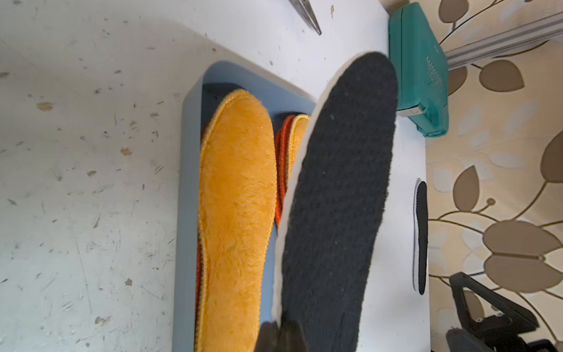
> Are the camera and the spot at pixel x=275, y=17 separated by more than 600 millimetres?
No.
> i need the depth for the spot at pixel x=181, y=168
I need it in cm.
20 centimetres.
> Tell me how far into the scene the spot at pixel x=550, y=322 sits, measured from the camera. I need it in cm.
55 centimetres.
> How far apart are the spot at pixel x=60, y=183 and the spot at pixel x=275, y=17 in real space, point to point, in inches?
10 inches.
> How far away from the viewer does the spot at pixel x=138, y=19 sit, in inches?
7 inches.
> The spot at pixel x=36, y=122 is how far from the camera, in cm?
14 centimetres.
